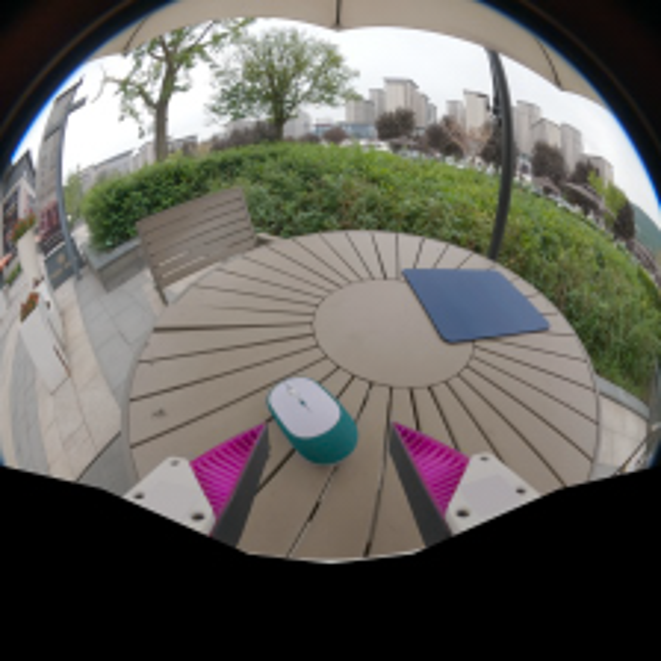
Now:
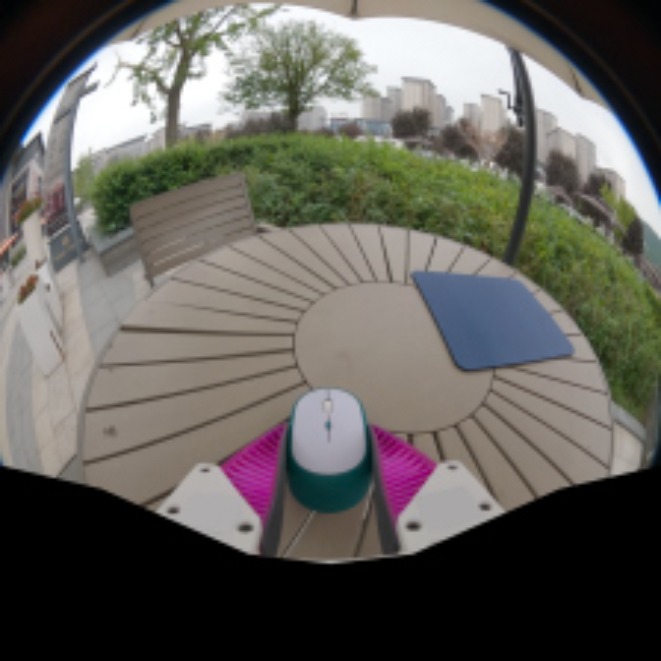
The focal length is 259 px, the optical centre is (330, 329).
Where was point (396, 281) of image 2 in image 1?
[390, 278]
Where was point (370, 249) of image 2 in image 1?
[365, 253]
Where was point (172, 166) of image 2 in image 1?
[164, 181]
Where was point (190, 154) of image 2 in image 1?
[181, 168]
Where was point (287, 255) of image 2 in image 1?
[294, 261]
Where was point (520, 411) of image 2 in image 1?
[500, 373]
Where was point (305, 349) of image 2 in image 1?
[322, 333]
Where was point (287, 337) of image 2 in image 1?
[306, 325]
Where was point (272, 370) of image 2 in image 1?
[298, 350]
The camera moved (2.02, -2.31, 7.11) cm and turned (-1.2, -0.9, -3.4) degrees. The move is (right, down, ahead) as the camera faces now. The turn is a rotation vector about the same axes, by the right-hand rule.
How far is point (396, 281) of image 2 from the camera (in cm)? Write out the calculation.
Same point in image 1: (390, 278)
Lens distortion: small
With the camera's turn undone = (390, 278) rotated by (1.2, 0.9, 3.4) degrees = (398, 276)
Parallax in y = 276 - 281 = -5 px, too small to triangulate
Estimated depth ≈ 38.7 cm
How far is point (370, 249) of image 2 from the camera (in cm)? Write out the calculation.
Same point in image 1: (365, 253)
Lens distortion: small
With the camera's turn undone = (365, 253) rotated by (1.2, 0.9, 3.4) degrees = (374, 249)
Parallax in x = 374 - 370 = 4 px, too small to triangulate
Estimated depth ≈ 47.8 cm
